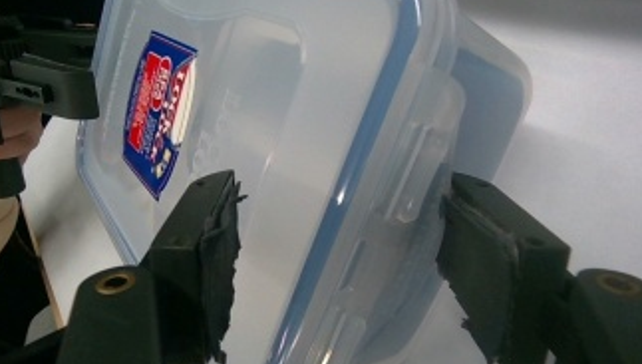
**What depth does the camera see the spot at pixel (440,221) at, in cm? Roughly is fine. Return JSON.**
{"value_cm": 10}

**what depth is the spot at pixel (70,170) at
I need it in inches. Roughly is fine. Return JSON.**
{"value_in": 15}

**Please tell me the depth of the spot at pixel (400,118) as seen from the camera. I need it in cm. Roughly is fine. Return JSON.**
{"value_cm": 7}

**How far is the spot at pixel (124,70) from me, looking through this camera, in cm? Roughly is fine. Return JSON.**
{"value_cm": 22}

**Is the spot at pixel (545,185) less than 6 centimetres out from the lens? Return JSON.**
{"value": false}

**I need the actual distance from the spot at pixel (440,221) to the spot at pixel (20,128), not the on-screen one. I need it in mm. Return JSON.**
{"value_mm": 262}

